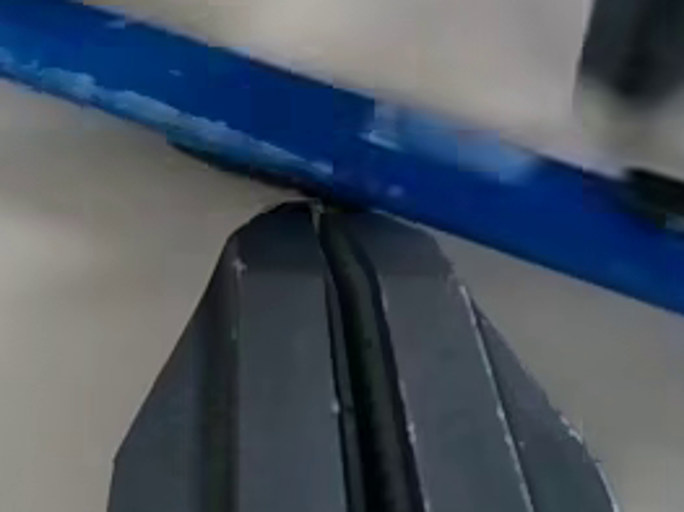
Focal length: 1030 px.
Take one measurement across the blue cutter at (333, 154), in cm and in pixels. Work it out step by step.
Real span ≈ 1.1 cm
Edges: (320, 195), (354, 92)
Span in pixels = √((354 − 320)² + (195 − 92)²) = 108 px
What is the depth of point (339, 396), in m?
0.07
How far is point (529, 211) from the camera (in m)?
0.10
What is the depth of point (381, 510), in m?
0.06
